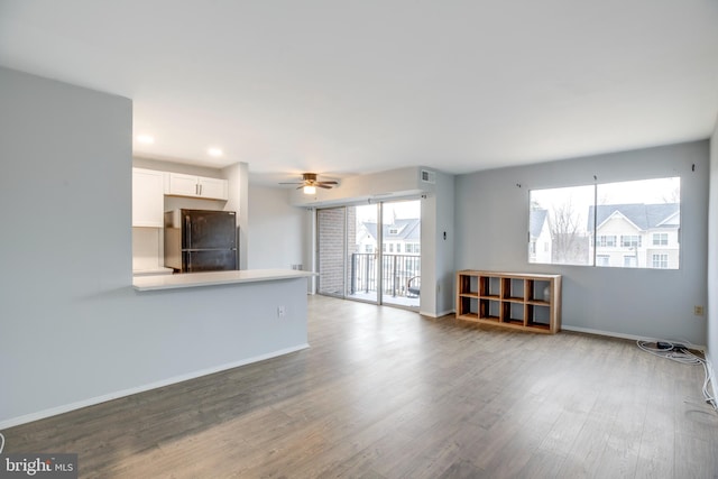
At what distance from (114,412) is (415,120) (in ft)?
11.5

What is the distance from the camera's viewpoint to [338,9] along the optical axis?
1.73m

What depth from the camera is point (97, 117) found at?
272cm

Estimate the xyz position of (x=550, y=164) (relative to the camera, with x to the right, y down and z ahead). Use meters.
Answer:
(2.83, -1.11, 5.08)

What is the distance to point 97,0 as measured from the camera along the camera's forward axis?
5.49 ft

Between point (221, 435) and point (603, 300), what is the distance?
4867 millimetres

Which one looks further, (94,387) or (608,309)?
(608,309)

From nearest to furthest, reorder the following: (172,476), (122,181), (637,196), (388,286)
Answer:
(172,476)
(122,181)
(637,196)
(388,286)

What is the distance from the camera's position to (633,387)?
3023 mm

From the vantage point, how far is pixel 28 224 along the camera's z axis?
95.5 inches

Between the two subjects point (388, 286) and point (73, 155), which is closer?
point (73, 155)

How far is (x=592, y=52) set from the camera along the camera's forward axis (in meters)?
2.10

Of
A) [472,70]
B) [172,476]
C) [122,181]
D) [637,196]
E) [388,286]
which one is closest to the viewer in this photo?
[172,476]

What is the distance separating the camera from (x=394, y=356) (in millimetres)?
3814

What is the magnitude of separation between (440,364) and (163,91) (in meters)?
3.55

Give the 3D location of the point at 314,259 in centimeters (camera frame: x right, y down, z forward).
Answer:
(-103, 47, 798)

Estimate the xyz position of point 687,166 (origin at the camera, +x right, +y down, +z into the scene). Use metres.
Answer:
(3.89, -0.87, 4.07)

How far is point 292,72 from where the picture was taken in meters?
2.39

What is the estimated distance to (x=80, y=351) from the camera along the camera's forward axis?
2615 mm

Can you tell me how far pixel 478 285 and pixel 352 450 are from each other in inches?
156

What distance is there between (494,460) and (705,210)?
4.06 metres

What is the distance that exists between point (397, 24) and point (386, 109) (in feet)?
4.03
